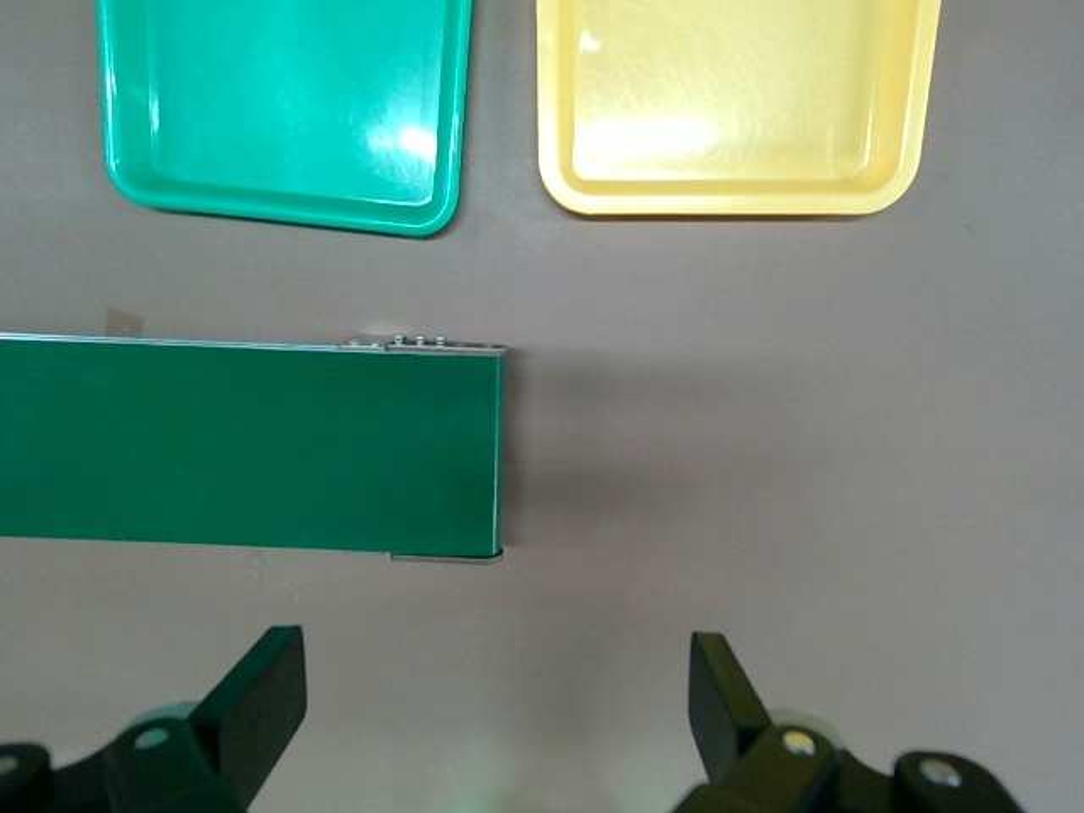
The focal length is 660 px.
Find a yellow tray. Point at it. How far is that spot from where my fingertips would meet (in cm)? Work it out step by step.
Where the fingertips would meet: pixel (503, 647), depth ≈ 16.4 cm
Yellow tray: pixel (683, 105), depth ≈ 46.9 cm
Forward = object depth - fingertip depth = 46.9 - 16.4 = 30.5 cm
Right of the fingertips ≈ 10.9 cm
Down from the fingertips ≈ -27.8 cm
Total distance = sqrt(forward^2 + right^2 + down^2) = sqrt(30.5^2 + 10.9^2 + (-27.8)^2) = 42.7 cm
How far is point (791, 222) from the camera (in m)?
0.487
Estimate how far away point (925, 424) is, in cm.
52.1
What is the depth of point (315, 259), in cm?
50.0
